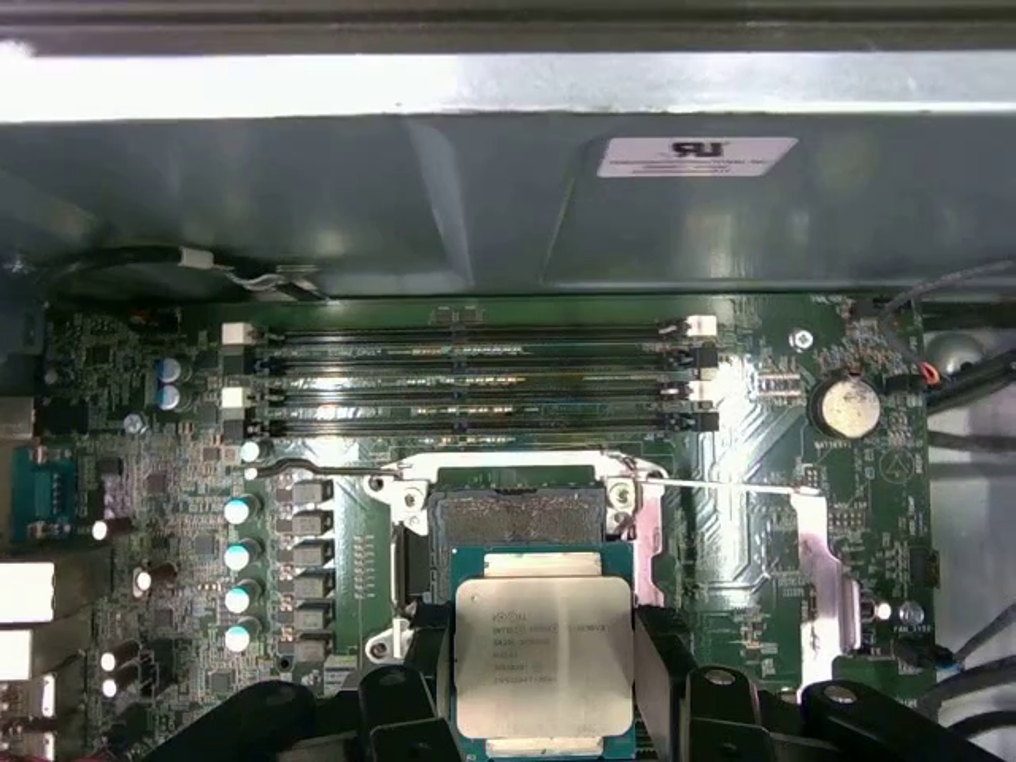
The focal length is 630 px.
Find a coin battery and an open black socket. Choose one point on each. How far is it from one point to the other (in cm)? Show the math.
Coin battery: pixel (845, 407), depth ~ 21.1 cm
Open black socket: pixel (516, 521), depth ~ 21.1 cm
Difference across the image ~ 11.7 cm
Depth difference = 21.1 - 21.1 = 0.0 cm
Total distance = sqrt(difference across the image**2 + depth difference**2) = sqrt(11.7**2 + 0.0**2) = 11.7 cm
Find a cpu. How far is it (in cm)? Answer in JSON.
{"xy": [543, 658], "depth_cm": 15.2}
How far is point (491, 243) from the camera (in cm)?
15.9
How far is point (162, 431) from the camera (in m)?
0.21
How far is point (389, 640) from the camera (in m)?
0.21
